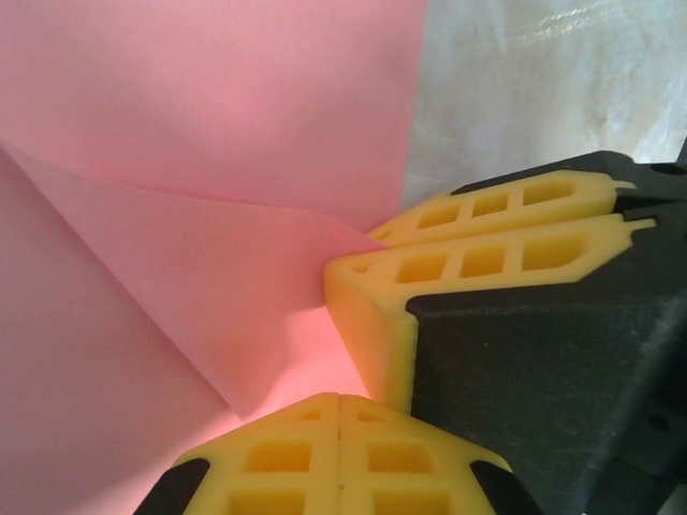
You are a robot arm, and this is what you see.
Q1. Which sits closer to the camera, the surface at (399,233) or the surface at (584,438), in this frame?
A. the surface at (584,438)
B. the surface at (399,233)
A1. A.

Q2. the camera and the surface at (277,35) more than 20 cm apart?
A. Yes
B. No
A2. B.

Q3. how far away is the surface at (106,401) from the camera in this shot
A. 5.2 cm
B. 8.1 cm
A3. B.

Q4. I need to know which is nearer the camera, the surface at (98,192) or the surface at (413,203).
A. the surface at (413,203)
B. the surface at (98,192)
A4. B.

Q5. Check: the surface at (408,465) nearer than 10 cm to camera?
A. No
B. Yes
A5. B.

